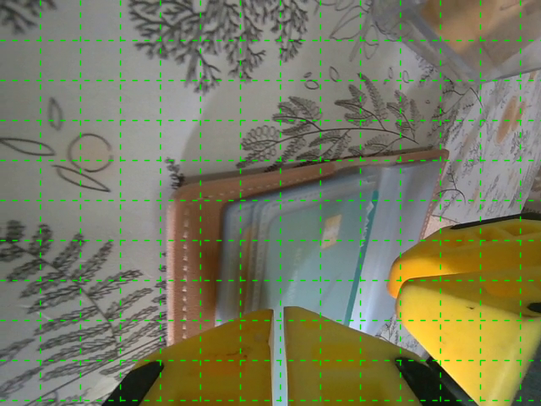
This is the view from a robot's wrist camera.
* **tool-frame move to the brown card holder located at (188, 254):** Left 2.2 cm, up 2.7 cm and back 0.4 cm.
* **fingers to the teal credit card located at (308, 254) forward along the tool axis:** 2.0 cm.
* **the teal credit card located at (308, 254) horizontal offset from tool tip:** Right 1.0 cm.
